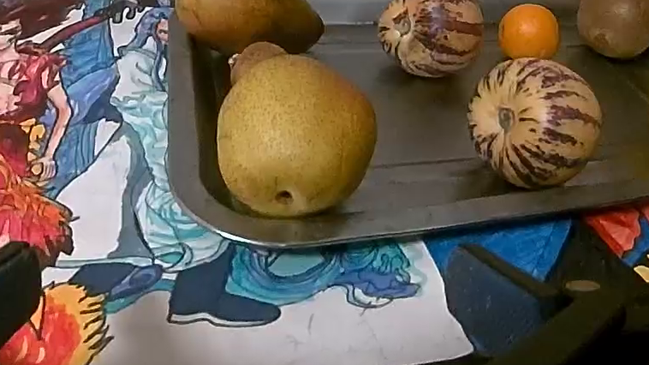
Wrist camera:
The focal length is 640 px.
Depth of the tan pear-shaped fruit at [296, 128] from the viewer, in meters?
0.195 m

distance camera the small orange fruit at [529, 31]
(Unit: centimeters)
31.5 cm

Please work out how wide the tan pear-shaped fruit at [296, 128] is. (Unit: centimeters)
5.2 cm

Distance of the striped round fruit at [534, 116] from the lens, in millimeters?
210 mm

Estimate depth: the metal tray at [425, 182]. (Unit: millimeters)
243 mm

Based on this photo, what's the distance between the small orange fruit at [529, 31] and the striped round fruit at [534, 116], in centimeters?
12.3 cm

